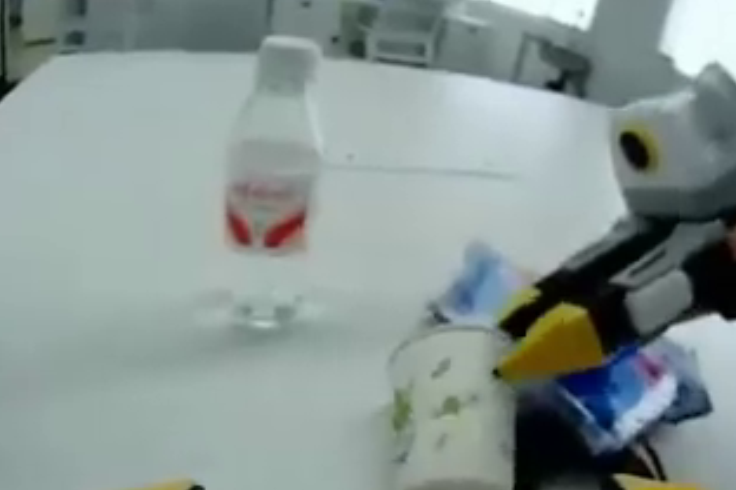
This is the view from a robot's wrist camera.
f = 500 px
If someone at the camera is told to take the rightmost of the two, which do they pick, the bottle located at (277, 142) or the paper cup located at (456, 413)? the paper cup
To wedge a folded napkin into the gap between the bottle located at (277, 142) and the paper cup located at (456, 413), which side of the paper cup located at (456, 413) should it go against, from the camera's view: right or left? left
